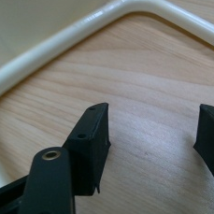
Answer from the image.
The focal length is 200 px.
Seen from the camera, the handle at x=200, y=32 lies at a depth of 13.9cm.
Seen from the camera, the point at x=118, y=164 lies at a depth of 10.8cm.
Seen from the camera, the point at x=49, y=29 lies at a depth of 14.3cm.
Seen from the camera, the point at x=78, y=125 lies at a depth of 7.8cm.
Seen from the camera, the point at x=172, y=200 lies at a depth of 9.5cm.
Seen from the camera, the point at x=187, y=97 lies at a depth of 12.1cm.
